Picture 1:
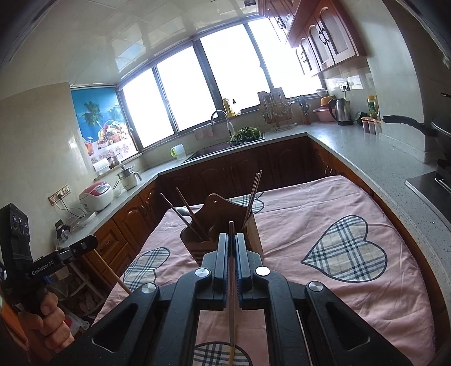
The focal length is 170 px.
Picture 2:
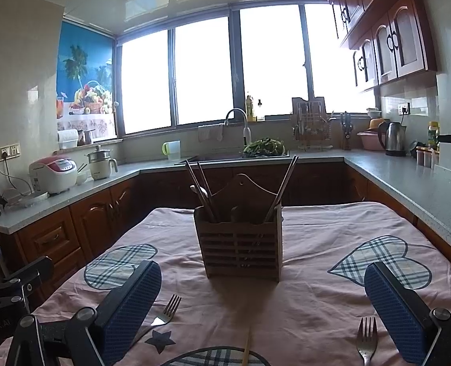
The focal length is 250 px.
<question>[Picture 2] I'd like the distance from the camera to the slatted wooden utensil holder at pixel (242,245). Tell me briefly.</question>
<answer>Around 0.410 metres.</answer>
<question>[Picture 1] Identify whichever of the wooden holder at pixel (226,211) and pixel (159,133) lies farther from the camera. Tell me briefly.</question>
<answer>That would be pixel (159,133).</answer>
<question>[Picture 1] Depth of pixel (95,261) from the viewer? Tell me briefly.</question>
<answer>0.797 metres or so.</answer>
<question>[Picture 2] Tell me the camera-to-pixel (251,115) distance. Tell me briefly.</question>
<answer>It's 1.993 metres away.</answer>
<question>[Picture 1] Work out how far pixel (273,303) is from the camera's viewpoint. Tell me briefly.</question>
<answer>Its depth is about 0.057 metres.</answer>
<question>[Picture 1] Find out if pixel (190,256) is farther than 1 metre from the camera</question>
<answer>No</answer>
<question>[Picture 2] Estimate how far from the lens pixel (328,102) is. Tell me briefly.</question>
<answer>Depth: 1.973 metres.</answer>
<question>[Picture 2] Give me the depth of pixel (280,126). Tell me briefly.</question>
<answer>Pixel (280,126) sits about 1.944 metres away.</answer>
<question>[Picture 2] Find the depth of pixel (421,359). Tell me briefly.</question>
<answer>Depth: 0.042 metres.</answer>
